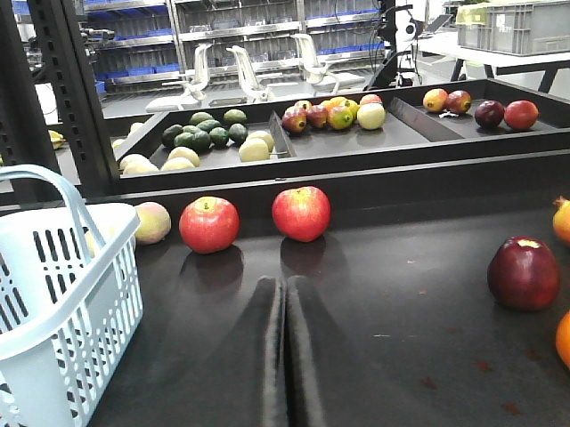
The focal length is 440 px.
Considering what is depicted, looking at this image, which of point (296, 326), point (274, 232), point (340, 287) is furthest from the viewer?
point (274, 232)

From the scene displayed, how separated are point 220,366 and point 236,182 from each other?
871 mm

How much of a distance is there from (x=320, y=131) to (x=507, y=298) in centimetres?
96.7

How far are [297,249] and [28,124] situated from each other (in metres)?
0.57

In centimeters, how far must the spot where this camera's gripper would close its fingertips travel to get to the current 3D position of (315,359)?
4.4

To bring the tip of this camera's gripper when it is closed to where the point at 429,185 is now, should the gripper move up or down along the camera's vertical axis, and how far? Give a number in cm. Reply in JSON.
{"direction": "up", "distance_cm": 5.9}

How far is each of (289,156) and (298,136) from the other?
1.033 ft

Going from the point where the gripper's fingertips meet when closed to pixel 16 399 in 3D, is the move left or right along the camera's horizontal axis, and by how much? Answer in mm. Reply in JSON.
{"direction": "left", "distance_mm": 216}

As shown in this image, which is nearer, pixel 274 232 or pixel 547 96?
pixel 274 232

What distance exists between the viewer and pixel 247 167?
926 mm

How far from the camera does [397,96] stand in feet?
5.14

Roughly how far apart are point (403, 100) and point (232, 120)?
60.8 centimetres

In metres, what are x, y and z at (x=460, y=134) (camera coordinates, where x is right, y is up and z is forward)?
(0.413, 0.154, 1.024)

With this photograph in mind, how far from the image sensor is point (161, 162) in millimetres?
1236

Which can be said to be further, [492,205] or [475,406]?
[492,205]

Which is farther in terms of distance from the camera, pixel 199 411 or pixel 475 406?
pixel 475 406

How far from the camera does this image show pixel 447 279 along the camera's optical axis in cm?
60.1

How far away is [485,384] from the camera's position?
43.1 centimetres

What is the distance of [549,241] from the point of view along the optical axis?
26.19 inches

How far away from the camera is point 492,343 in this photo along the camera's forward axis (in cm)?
48.0

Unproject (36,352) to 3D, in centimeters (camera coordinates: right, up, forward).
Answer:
(-19.6, -12.1, 35.4)

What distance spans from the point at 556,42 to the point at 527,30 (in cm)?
14.1

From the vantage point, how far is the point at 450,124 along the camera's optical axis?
1325 mm

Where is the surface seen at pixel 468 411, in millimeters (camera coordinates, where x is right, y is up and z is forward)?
(170, -192, 405)

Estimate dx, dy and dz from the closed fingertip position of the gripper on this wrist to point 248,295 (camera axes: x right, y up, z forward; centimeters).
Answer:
(-4.7, -10.3, 49.7)

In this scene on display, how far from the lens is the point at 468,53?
89.41 inches

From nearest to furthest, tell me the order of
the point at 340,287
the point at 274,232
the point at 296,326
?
1. the point at 296,326
2. the point at 340,287
3. the point at 274,232
